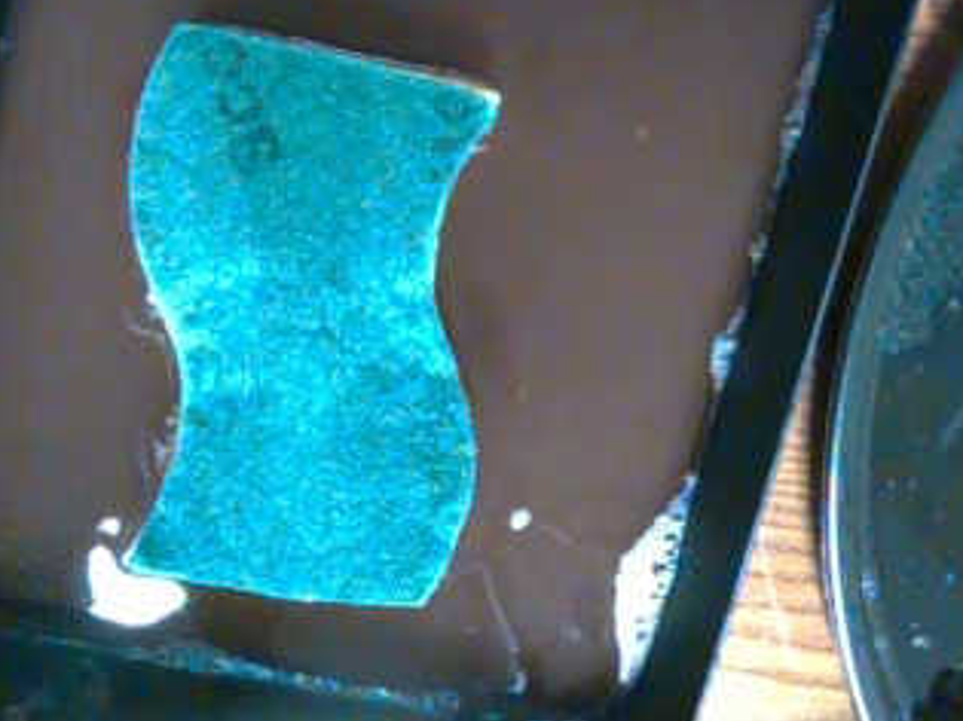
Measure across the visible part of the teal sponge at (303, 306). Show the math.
Real size: about 12.1 cm
Opposite edges: (284, 599), (320, 47)
Apparent size = sqrt((320 - 284)^2 + (599 - 47)^2) = 553 px
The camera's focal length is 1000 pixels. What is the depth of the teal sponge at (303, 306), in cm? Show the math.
Distance from the camera = focal length * real size / apparent size = 1000 * 12.1 / 553 = 21.9 cm
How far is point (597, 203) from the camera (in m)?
0.234
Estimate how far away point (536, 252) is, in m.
0.234
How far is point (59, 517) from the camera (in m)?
0.226
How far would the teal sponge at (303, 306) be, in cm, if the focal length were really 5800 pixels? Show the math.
Distance from the camera = focal length * real size / apparent size = 5800 * 12.1 / 553 = 126.9 cm
